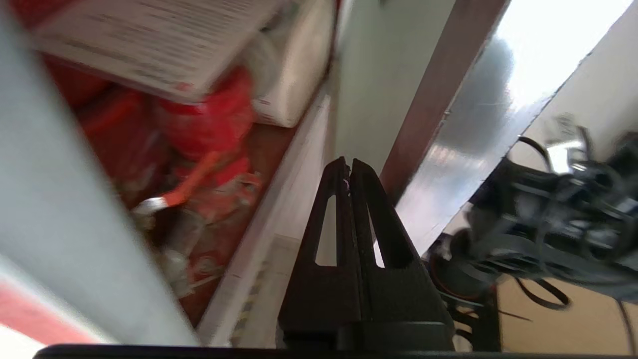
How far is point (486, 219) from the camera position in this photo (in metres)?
0.348

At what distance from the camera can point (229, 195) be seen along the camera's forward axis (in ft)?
1.457

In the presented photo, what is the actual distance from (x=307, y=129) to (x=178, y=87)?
402mm

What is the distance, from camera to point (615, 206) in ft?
0.940

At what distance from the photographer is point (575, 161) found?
26.5 cm

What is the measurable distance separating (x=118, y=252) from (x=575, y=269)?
42.0 centimetres

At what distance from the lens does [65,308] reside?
0.139 m

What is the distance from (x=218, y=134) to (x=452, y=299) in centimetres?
39.0

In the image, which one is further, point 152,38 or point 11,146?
point 152,38

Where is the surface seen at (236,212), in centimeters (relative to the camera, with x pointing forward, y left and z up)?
(47.1, 12.2, -4.1)

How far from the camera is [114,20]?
0.947ft

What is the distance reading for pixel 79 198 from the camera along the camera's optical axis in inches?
4.79

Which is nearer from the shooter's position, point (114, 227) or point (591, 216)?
point (114, 227)

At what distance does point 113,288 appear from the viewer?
0.159m

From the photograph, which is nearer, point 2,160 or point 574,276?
point 2,160

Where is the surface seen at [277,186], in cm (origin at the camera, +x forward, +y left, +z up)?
(54.3, 7.1, -0.4)

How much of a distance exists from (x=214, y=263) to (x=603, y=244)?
441 mm

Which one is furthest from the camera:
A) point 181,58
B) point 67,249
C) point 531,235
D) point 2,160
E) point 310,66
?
point 310,66

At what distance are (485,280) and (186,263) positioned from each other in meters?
0.390

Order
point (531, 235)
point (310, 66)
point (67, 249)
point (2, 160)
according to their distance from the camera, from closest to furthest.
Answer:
point (2, 160)
point (67, 249)
point (531, 235)
point (310, 66)

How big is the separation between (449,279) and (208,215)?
1.138 feet

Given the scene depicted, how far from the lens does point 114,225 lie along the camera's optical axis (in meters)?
0.143

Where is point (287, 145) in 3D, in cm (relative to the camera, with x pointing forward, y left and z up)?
(60.5, 6.0, 7.1)
